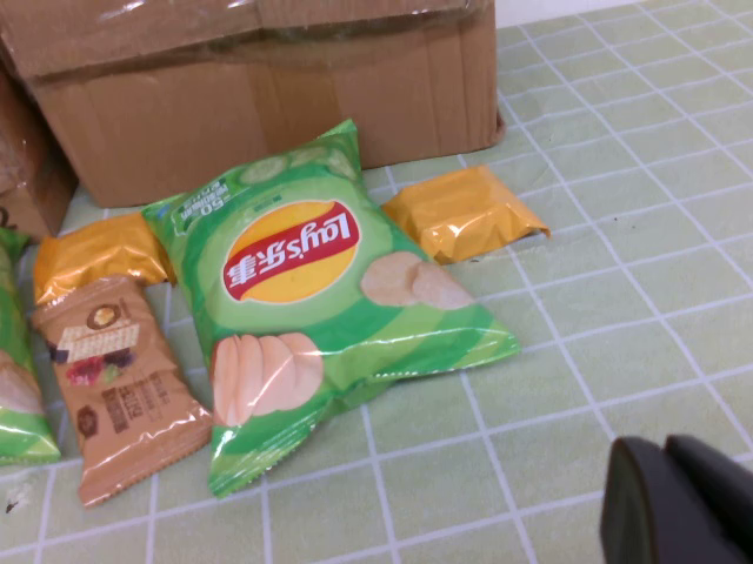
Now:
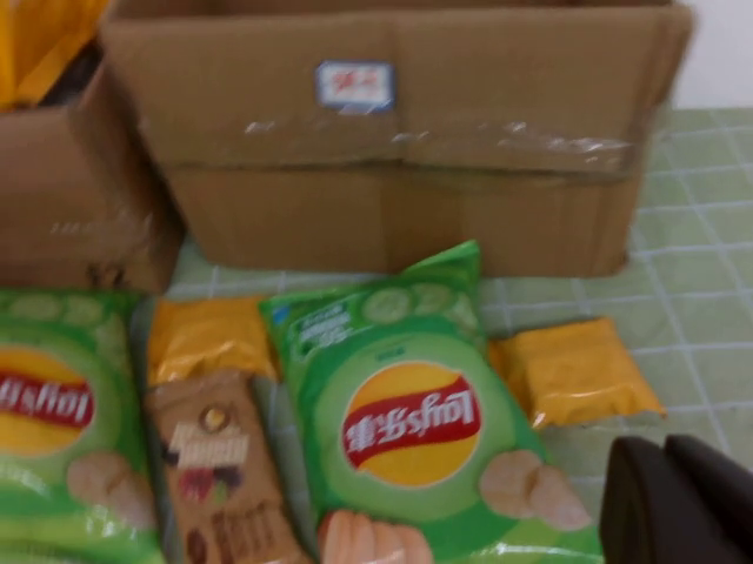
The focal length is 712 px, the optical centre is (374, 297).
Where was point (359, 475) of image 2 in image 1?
[243, 303]
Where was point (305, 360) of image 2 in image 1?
[186, 232]
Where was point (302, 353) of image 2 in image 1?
[184, 228]
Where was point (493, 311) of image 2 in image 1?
[383, 190]
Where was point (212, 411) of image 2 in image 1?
[100, 311]
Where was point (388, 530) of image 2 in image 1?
[275, 340]
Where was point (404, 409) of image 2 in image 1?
[282, 241]
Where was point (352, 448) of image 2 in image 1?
[234, 283]
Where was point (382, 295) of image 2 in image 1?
[259, 164]
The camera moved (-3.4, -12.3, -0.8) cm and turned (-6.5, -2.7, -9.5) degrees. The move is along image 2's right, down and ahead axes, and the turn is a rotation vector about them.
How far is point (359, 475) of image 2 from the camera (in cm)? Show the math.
In image 1: (243, 303)
Lens distortion: small
Without the rotation = (243, 303) rotated by (6.5, 2.7, 9.5) degrees = (284, 204)
Disparity in y = 204 - 475 = -271 px
Pixels from centre = 204 - 297 = -93 px
Depth = (focal length * move down - pixels from centre * move ahead) / disparity = (712 * (-12.3) - (-93) * (-0.8)) / (-271) = (-8757.6 - 74.4) / (-271) = -8832 / (-271) = 32.6 cm
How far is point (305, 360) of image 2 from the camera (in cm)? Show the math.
In image 1: (186, 232)
Lens distortion: small
Without the rotation = (186, 232) rotated by (6.5, 2.7, 9.5) degrees = (238, 123)
Disparity in y = 123 - 360 = -237 px
Pixels from centre = 123 - 297 = -174 px
Depth = (focal length * move down - pixels from centre * move ahead) / disparity = (712 * (-12.3) - (-174) * (-0.8)) / (-237) = (-8757.6 - 139.2) / (-237) = -8896.8 / (-237) = 37.5 cm
